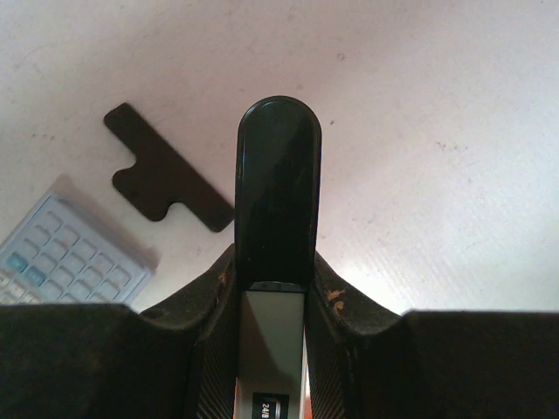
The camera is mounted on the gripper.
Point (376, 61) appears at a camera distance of 231 millimeters.
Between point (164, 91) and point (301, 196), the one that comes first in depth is point (301, 196).
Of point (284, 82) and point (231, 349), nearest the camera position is point (231, 349).
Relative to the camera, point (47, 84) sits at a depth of 217 millimeters.
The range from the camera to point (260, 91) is 226 millimeters.
